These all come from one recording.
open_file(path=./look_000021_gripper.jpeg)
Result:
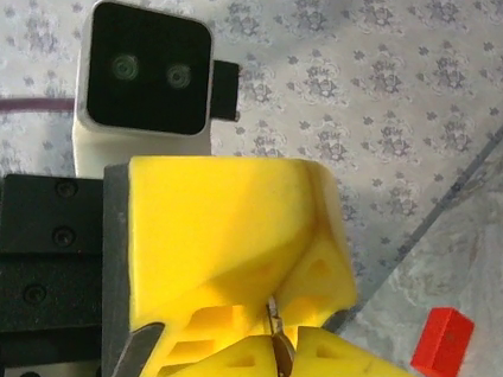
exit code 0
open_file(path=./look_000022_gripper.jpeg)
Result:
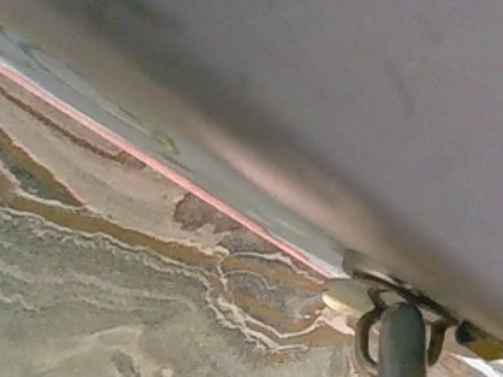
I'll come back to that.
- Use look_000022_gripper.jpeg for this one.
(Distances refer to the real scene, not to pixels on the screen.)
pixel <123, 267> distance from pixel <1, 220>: 18 millimeters
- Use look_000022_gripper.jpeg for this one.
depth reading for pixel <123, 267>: 104 millimeters
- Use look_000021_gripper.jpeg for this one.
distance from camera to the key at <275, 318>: 94 millimeters
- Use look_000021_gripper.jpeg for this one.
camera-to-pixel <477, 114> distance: 616 millimeters
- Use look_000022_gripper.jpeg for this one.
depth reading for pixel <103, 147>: 100 millimeters
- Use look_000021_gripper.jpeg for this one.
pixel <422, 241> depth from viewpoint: 588 millimeters
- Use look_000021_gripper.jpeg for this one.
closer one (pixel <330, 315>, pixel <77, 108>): Pixel <330, 315>
